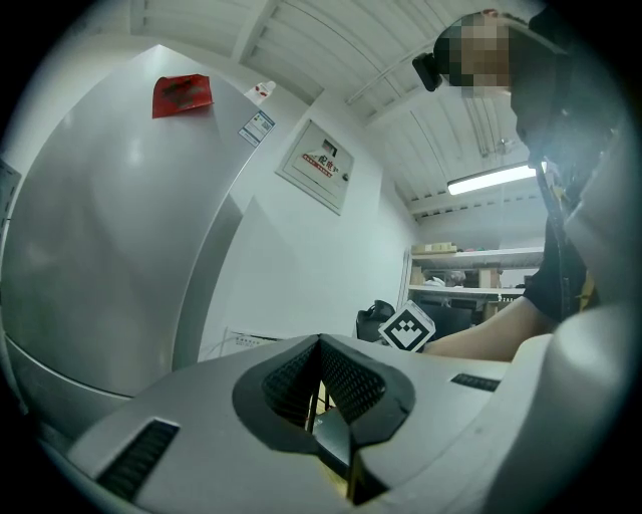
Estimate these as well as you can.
How far is pixel 274,147 away from pixel 262,188 (centimeters)?
Roughly 28.2 centimeters
What is the depth value of pixel 197,208 (centimeters)?
Roughly 26.7 centimeters
Which has the larger distance to the camera, pixel 315,285 or pixel 281,264?
Pixel 315,285
What's the distance to pixel 262,188 from the camera position (centimeters)?
Roughly 67.1 centimeters
distance camera pixel 284,180
Answer in centimeters.
Roughly 73.9 centimeters
What is the distance between the camera and pixel 227,239 (centimeters)?
Roughly 59.0 centimeters
Pixel 281,264 and pixel 315,285: distance (centimeters)?
Roughly 23.0 centimeters
From where this photo was taken, how far away is pixel 274,147 (centimeters)?
Roughly 71.5 centimeters
